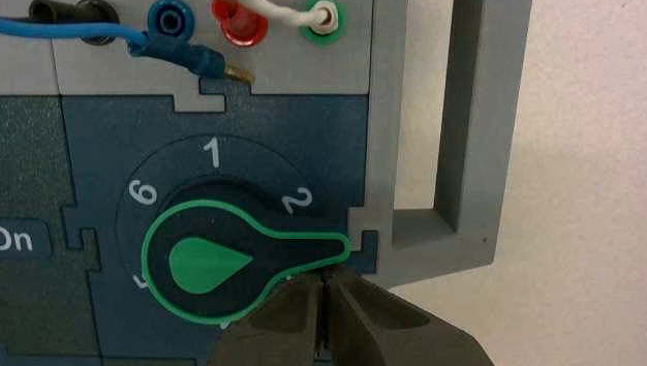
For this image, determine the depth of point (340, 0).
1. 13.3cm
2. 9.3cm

1

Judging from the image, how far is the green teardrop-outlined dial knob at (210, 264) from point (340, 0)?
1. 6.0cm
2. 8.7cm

2

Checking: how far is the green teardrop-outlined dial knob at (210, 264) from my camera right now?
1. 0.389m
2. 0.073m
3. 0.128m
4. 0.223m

3

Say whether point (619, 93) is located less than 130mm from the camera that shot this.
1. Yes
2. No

2

